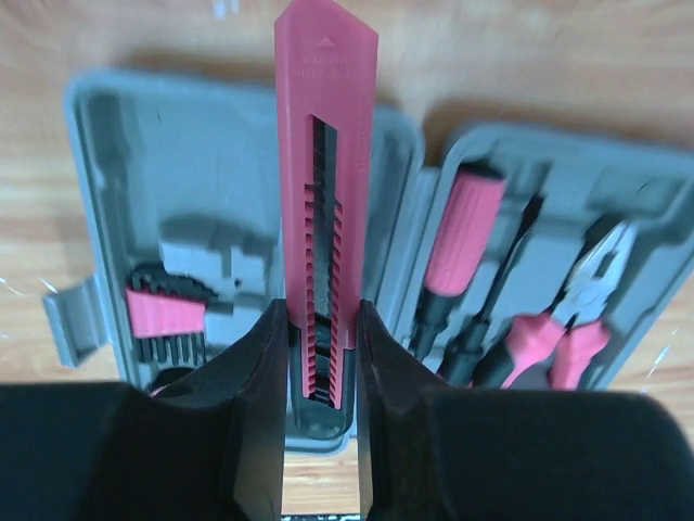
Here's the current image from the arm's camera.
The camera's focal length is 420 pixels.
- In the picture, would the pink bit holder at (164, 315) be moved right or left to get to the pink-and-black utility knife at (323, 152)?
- Right
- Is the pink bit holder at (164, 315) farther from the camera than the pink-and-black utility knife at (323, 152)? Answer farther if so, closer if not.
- Farther
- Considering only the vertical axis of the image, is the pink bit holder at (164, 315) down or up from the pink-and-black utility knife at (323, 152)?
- Down
